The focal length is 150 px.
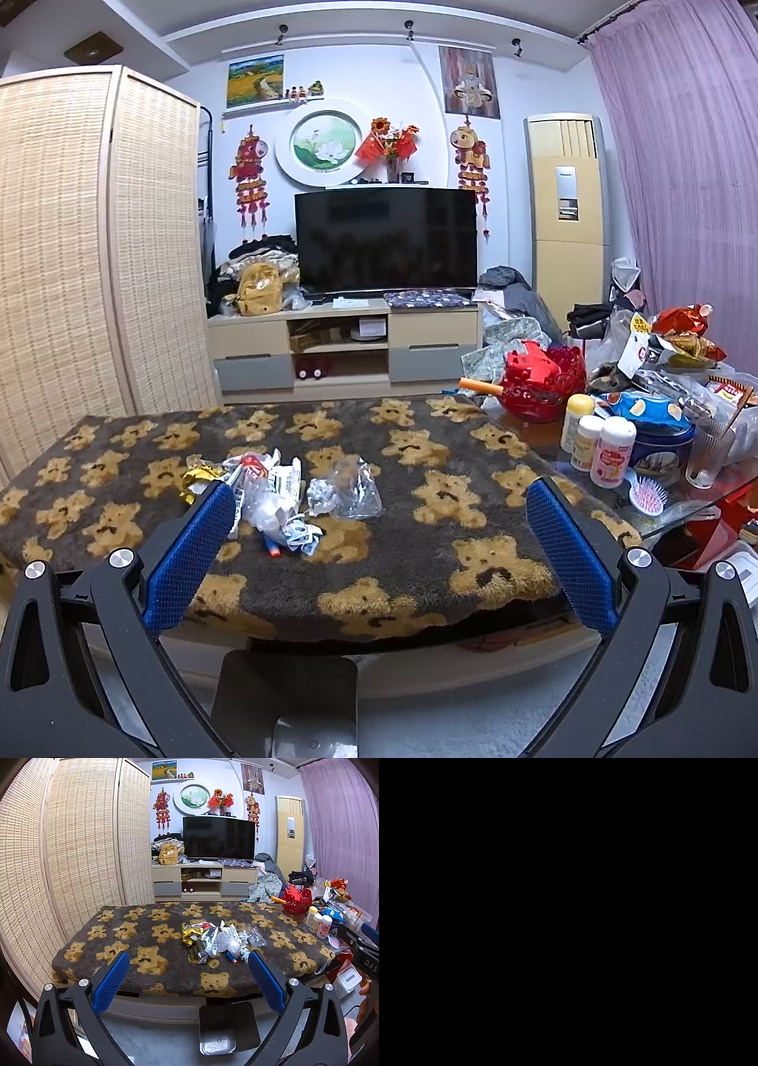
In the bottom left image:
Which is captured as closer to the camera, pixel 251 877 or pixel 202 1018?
pixel 202 1018

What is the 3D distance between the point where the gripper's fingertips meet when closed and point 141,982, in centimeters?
30.5

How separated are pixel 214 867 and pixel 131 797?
124.7 cm

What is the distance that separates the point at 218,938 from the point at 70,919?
2.700ft

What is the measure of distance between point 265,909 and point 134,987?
2.420ft

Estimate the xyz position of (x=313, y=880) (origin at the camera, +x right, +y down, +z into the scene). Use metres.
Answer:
(1.725, -0.427, 1.455)

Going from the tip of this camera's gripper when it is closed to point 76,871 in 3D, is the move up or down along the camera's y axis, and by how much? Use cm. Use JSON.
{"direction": "up", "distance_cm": 25.8}

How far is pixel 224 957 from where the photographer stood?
43.5 cm

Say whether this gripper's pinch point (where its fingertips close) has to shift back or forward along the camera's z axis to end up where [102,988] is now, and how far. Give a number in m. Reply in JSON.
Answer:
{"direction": "back", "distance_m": 0.066}

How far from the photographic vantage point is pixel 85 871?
0.659 meters

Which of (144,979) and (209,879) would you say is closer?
(144,979)

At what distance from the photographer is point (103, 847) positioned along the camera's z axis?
705mm

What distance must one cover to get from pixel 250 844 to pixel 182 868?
3.651 ft

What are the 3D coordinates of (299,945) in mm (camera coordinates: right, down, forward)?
(436, 137, 448)

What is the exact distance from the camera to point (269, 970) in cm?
7.9

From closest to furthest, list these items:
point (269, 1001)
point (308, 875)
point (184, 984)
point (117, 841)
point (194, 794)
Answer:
point (269, 1001) → point (184, 984) → point (117, 841) → point (308, 875) → point (194, 794)

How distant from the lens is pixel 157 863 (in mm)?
1786

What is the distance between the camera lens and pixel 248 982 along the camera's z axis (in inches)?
13.81

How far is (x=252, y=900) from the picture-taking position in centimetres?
176.4

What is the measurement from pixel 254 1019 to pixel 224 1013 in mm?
112

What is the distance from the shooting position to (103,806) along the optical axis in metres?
0.585

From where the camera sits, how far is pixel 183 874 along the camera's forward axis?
1794 mm

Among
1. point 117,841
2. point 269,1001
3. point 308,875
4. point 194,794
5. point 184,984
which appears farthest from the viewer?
point 194,794

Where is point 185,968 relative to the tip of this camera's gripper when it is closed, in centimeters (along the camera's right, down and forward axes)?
(-1.2, 13.3, 27.0)

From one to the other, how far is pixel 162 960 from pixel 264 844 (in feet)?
7.920

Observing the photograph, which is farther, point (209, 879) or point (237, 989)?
point (209, 879)

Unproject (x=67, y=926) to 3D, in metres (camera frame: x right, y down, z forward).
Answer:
(-0.729, 0.091, 0.637)
